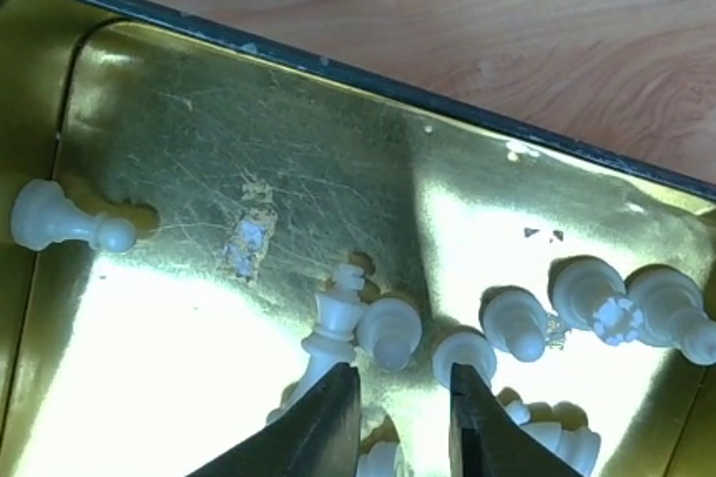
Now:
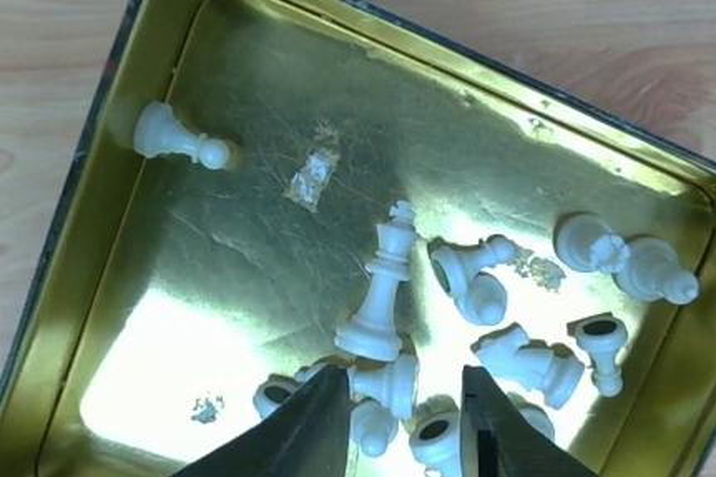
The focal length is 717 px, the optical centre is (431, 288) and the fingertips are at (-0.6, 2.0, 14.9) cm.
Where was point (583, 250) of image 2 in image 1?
[586, 314]
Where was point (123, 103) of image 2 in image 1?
out of view
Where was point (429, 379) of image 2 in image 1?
[418, 457]
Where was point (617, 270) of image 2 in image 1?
[628, 338]
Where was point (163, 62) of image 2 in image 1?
[38, 130]
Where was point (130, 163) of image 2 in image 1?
[19, 254]
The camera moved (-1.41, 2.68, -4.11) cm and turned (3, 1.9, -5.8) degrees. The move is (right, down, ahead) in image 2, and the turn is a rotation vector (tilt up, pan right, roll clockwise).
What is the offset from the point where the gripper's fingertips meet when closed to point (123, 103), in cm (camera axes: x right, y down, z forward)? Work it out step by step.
In image 1: out of view, so can't triangulate
Depth by eye ≈ 17.3 cm
Right of the camera = (x − centre x) × depth ÷ focal length = (123 − 431) × 17.3 ÷ 717 = -7.4 cm
Down from the camera = (y − centre y) × depth ÷ focal length = (103 − 288) × 17.3 ÷ 717 = -4.5 cm
Offset = (right, down, depth) − fingertips = (-7.4, -4.5, 17.3) − (-0.6, 2.0, 14.9) = (-6.8, -6.5, 2.4) cm
Would closing now pinch that exact spot? no
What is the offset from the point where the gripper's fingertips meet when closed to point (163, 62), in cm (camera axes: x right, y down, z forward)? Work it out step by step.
In image 1: (38, 130)
Lens distortion: small
Corrected for the turn = (38, 130) rotated by (-3, -1.9, 5.8) degrees = (28, 126)
Shift in x = 28 − 163 = -135 px
Pixels from centre = 28 − 431 = -403 px
Depth = (focal length × move right − pixels from centre × move ahead) ÷ shift = (717 × (-1.41) − (-403) × (-4.11)) ÷ (-135) = (-1010.97 − 1656.33) ÷ (-135) = -2667.3 ÷ (-135) = 19.8 cm
Right of the camera = (x − centre x) × depth ÷ focal length = (163 − 431) × 19.8 ÷ 717 = -7.4 cm
Down from the camera = (y − centre y) × depth ÷ focal length = (62 − 288) × 19.8 ÷ 717 = -6.2 cm
Offset = (right, down, depth) − fingertips = (-7.4, -6.2, 19.8) − (-0.6, 2.0, 14.9) = (-6.8, -8.2, 4.9) cm
Would closing now pinch that exact spot? no
